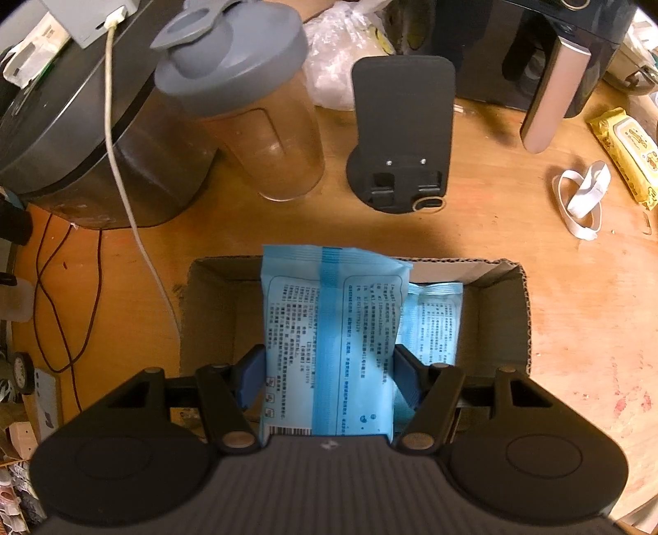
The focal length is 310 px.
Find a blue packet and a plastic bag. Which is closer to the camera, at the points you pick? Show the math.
Blue packet: at (332, 305), depth ≈ 13.1 cm
Plastic bag: at (348, 32), depth ≈ 20.3 cm
Compare the depths: 13.1 < 20.3
Closer to the camera: blue packet
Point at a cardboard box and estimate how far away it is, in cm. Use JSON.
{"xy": [222, 301], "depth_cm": 23.4}
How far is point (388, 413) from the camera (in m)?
0.123
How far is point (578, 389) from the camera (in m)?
0.201
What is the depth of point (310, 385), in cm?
12.5
